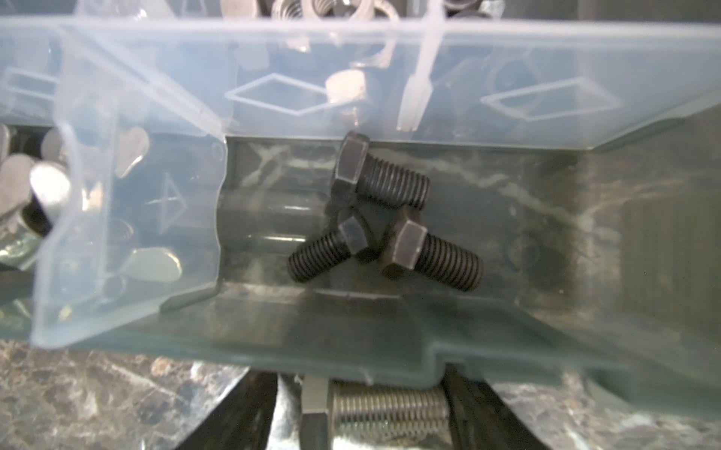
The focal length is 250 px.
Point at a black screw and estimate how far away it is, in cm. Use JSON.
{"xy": [369, 177], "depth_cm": 8.5}
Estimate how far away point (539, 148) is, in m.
0.098
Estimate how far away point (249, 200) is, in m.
0.106
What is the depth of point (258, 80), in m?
0.064
